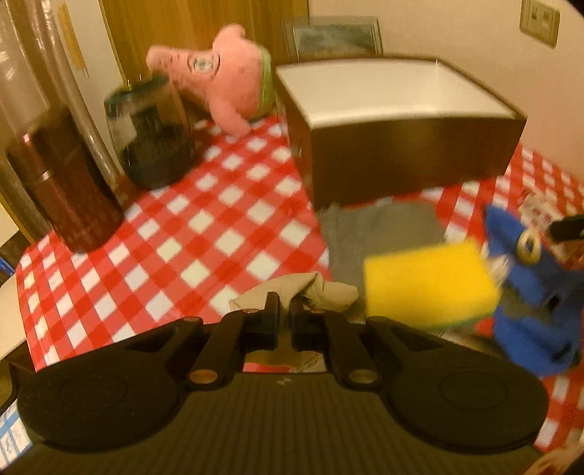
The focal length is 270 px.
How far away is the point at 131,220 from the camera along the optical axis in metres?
0.35

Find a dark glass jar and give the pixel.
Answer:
(153,135)

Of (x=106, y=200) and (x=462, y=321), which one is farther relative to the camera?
(x=106, y=200)

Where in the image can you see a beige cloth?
(321,291)

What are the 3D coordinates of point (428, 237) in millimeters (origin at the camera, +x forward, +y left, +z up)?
(270, -159, -5)

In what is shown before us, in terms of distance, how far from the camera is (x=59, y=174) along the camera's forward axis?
24.0 cm

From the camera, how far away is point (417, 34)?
42.5 cm

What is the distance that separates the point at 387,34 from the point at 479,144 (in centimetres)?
39.6

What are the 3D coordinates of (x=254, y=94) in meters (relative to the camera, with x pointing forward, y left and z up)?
(0.417, 0.051, 0.233)

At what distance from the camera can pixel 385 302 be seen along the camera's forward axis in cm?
19.5

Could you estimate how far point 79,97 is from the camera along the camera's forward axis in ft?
2.60

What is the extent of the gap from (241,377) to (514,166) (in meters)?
0.54

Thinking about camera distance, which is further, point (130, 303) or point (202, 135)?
point (202, 135)

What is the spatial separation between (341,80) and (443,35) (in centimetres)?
27.7

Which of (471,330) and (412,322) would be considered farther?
(471,330)

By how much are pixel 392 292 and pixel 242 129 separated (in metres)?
0.36

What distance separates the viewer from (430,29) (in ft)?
1.30

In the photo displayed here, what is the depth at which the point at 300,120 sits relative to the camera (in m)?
0.26

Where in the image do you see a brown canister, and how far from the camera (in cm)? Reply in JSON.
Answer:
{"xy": [62, 186], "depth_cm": 25.0}

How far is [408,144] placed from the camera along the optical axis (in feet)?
0.86
